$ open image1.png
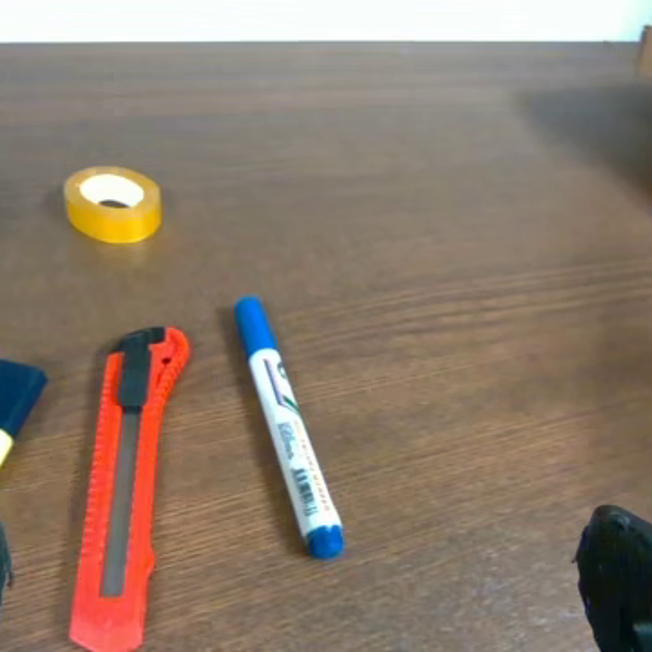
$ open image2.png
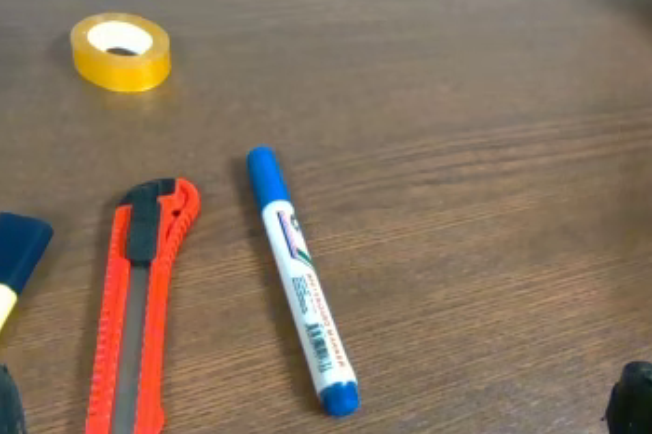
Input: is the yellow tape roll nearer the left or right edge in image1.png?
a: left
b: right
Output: a
